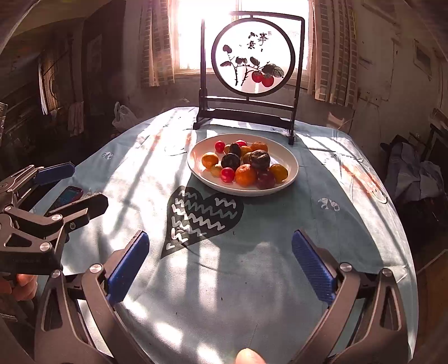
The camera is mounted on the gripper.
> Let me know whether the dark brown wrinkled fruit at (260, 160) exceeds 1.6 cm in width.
Yes.
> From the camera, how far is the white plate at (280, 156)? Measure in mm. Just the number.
428
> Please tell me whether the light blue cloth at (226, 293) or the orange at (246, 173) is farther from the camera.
orange
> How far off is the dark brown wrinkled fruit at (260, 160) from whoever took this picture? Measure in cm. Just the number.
31.6
